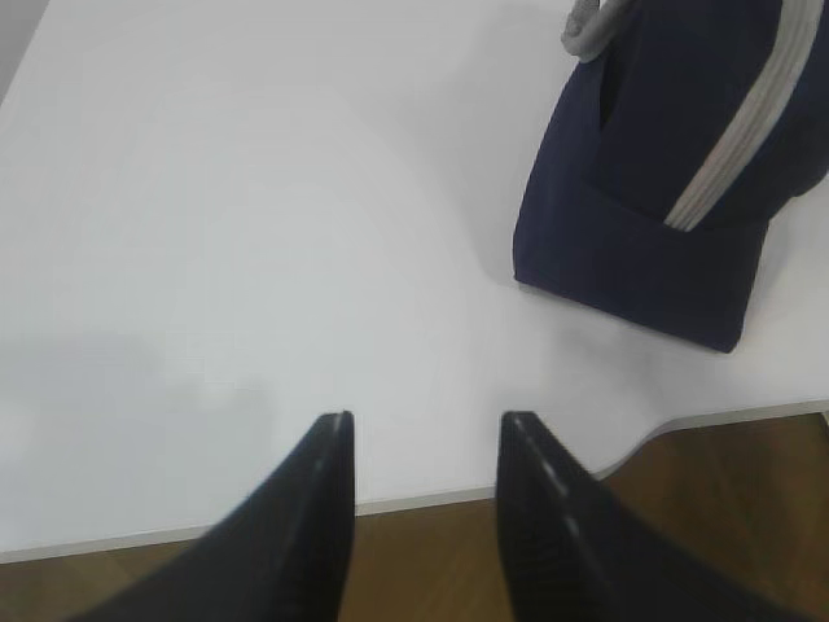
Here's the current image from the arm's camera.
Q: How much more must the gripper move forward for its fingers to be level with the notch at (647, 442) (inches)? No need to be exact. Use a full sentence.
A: The notch at (647, 442) lies ahead of the gripper tips, along the gripper axis, by 8 inches.
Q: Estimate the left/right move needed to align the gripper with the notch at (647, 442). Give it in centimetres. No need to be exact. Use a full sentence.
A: Seen from the wrist camera, the notch at (647, 442) is offset from the fingertips by 12 centimetres to the right.
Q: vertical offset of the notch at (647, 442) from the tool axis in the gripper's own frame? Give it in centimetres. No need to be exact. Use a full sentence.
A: The up/down move of the end effector in its own frame that lines it up with the notch at (647, 442) is 13 centimetres down.
